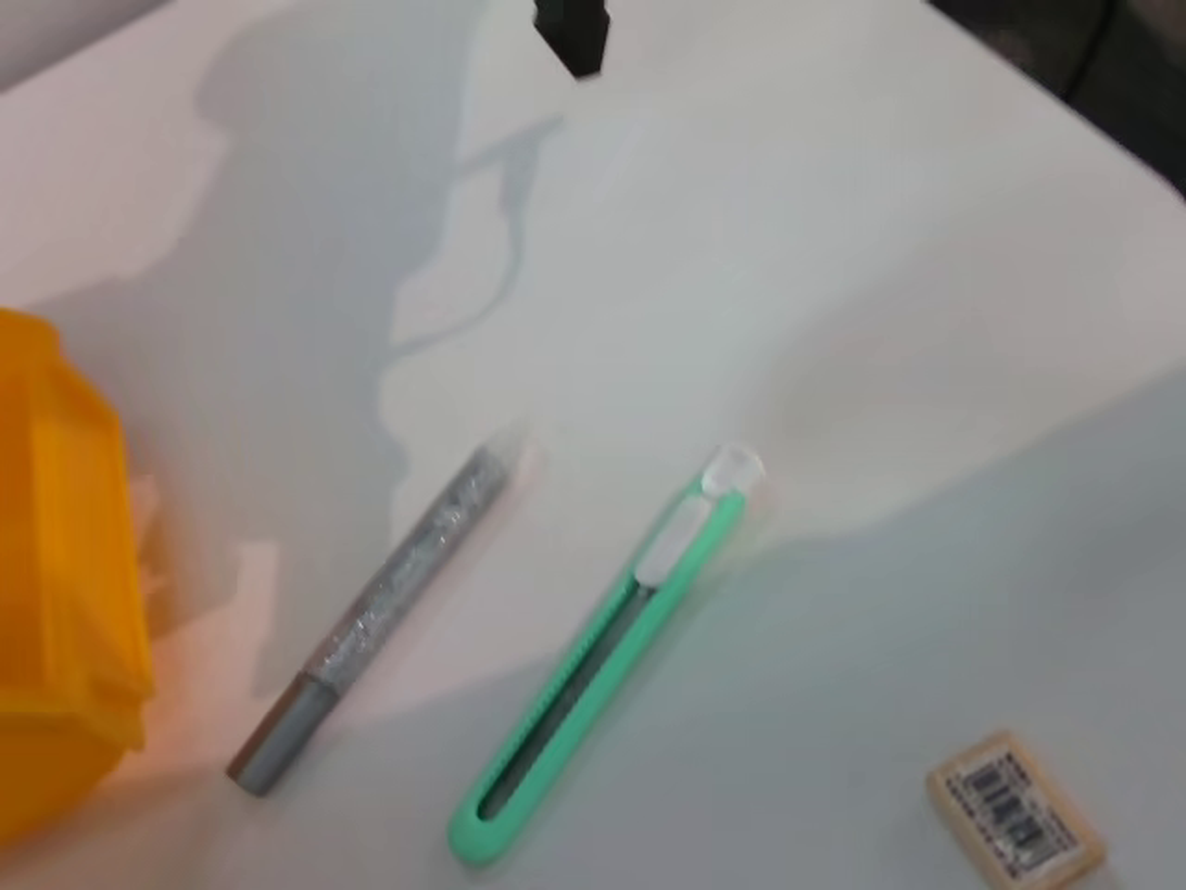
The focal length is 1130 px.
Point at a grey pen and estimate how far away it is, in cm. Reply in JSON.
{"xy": [397, 584], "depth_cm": 31.1}
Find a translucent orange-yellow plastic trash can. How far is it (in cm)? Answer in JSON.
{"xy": [76, 668], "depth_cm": 26.6}
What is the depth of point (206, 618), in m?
0.338
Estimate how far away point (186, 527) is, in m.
0.359
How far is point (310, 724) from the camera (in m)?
0.300
